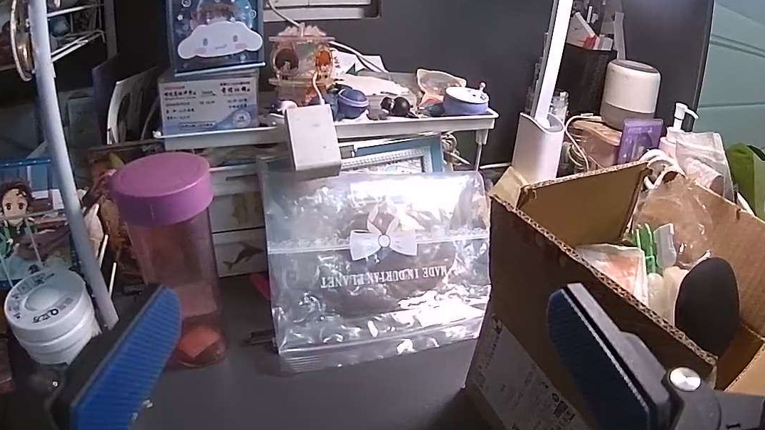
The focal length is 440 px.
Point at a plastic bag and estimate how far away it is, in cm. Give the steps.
Pixel: (376, 261)
Edges: (373, 173), (388, 355)
Size in the image = sqrt((388 - 373)**2 + (355 - 173)**2) = 183 px
Actual size ~ 16.7 cm
Distance = focal length * actual size / size in the image = 440 * 16.7 / 183 = 40.2 cm
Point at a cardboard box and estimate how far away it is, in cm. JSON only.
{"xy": [522, 389], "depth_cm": 23.0}
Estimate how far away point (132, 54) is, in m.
0.46
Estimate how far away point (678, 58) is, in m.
0.53
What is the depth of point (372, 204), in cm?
40.2
